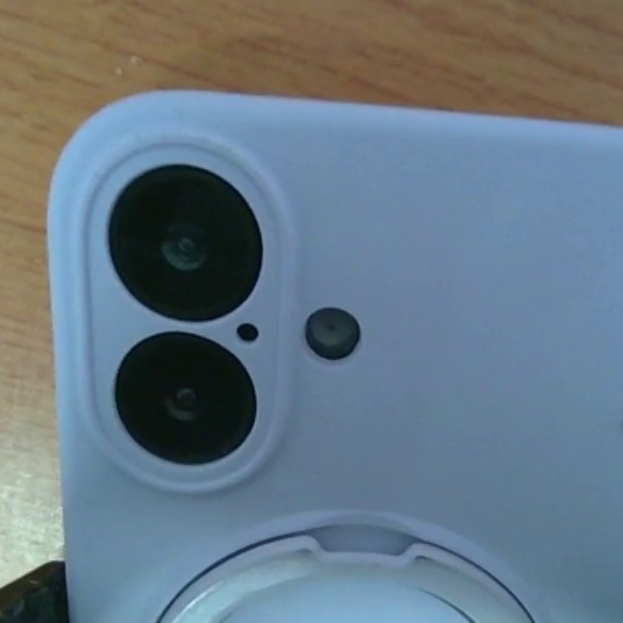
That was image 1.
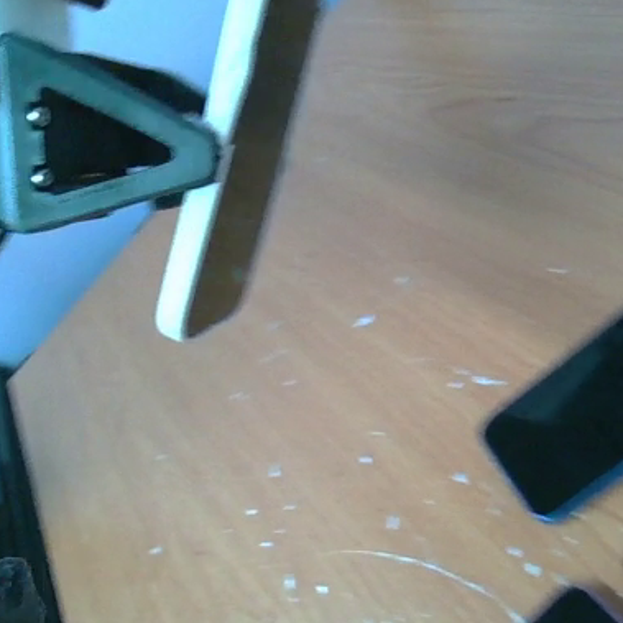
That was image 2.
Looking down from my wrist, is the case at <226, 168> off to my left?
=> Yes
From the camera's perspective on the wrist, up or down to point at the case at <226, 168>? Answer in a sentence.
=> The answer is up.
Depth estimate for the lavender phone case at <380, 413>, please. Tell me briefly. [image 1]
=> About 73 millimetres from the camera.
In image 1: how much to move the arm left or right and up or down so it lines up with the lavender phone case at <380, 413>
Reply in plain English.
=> Needs 2 millimetres right and 36 millimetres up to point at the lavender phone case at <380, 413>.
